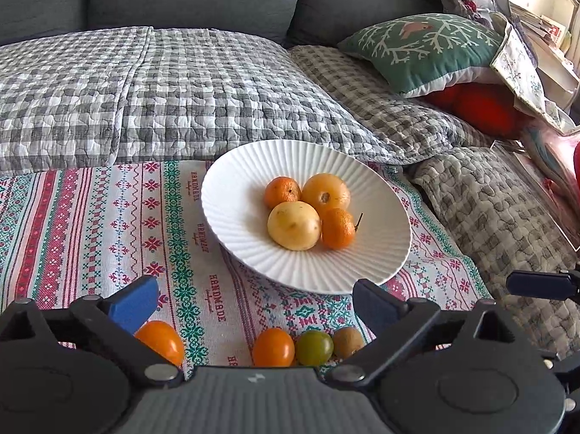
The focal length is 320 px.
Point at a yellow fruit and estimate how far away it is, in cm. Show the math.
Position in the image: (294, 226)
Endpoints: (267, 225), (320, 225)
Apparent size = 320 - 267 = 53 px
Actual size ≈ 4.8 cm
Distance = focal length · actual size / apparent size = 320 · 4.8 / 53 = 29.0 cm
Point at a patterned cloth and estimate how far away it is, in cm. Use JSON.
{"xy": [53, 238], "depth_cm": 26.6}
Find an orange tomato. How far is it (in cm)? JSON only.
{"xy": [273, 349], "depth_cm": 21.0}
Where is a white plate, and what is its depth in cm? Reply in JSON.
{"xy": [235, 182], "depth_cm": 32.9}
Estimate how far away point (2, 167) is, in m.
0.294
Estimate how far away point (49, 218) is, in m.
0.280
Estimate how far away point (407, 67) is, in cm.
47.9
